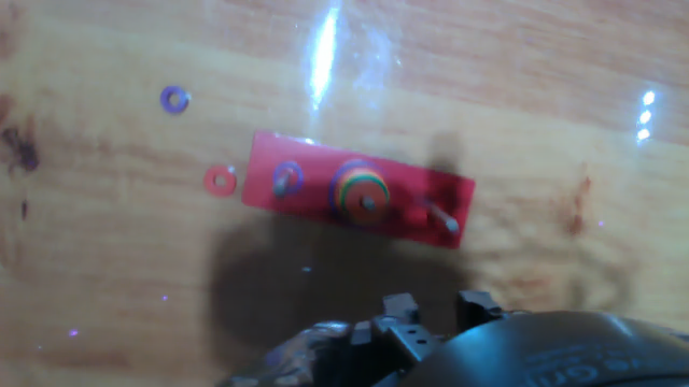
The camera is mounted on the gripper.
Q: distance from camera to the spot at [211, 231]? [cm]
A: 39.1 cm.
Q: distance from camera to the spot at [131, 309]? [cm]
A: 39.6 cm.
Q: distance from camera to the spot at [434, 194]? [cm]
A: 39.4 cm.
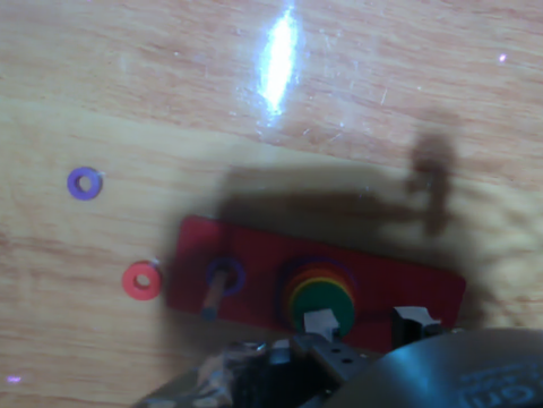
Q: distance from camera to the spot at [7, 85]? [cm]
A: 30.7 cm.
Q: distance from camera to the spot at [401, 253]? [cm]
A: 32.5 cm.
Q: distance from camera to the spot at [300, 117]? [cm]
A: 31.1 cm.
